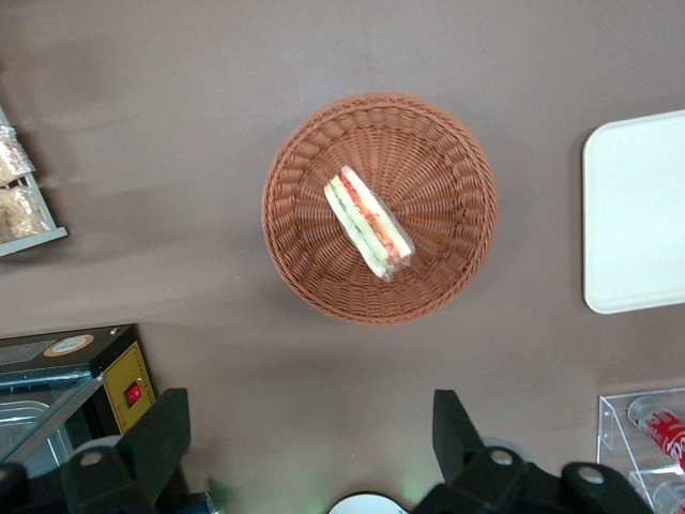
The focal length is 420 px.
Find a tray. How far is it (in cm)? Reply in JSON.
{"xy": [637, 213], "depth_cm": 56.2}
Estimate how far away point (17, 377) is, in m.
0.514
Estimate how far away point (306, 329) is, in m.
0.625
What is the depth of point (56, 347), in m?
0.574
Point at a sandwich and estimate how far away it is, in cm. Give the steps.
Location: (369, 223)
Edge pixels: (349, 236), (387, 208)
Apparent span = sqrt((387 - 349)**2 + (236 - 208)**2) = 47 px
Actual span ~ 5.5 cm
Distance from the camera = focal length * actual span / apparent span = 420 * 5.5 / 47 = 49.1 cm
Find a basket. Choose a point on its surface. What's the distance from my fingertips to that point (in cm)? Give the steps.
Where the fingertips would meet: at (314, 395), depth ~ 16.3 cm
Basket: at (448, 183), depth ~ 54.5 cm
Ahead = object depth - fingertip depth = 54.5 - 16.3 = 38.2 cm
Right of the fingertips ~ 14.8 cm
Down from the fingertips ~ -15.6 cm
Total distance = sqrt(ahead**2 + right**2 + down**2) = sqrt(38.2**2 + 14.8**2 + (-15.6)**2) = 43.8 cm
